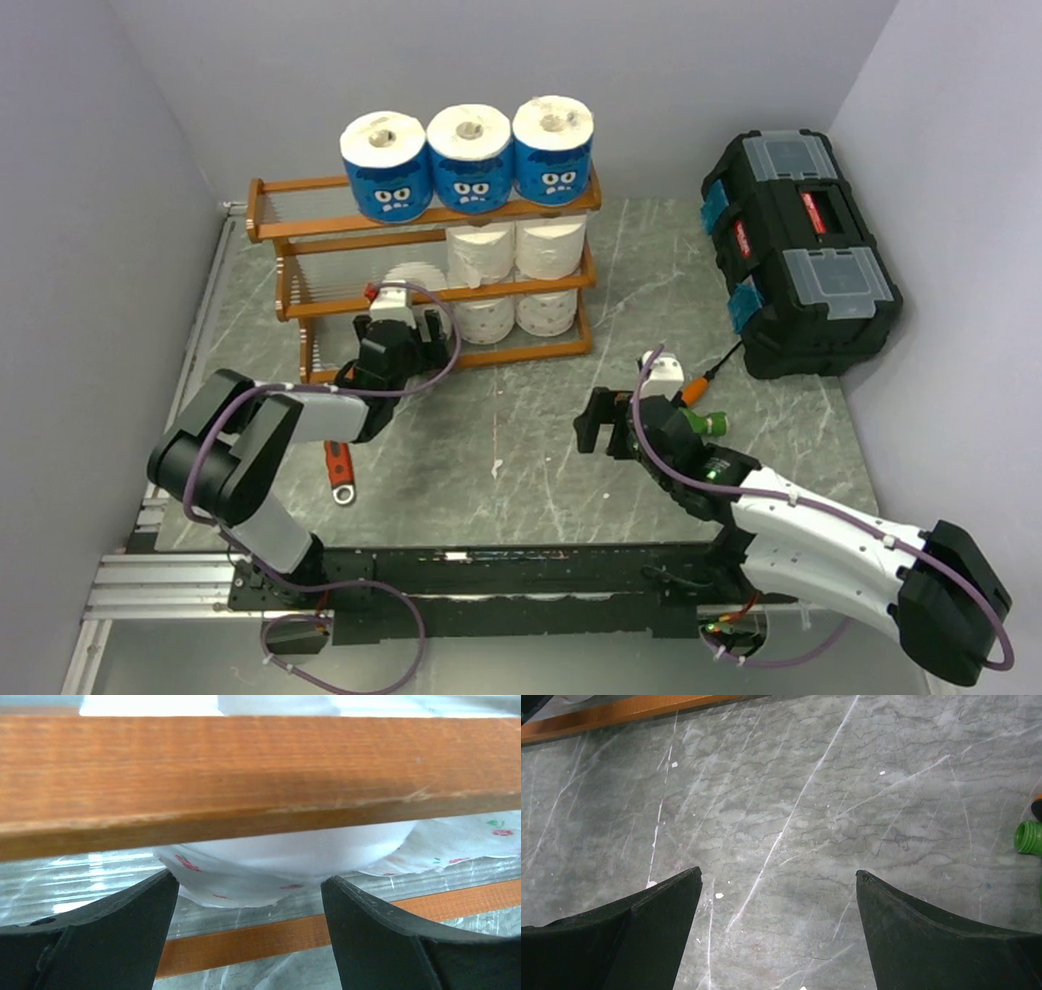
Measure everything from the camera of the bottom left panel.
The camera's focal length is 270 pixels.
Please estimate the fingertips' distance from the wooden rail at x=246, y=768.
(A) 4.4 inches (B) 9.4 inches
A
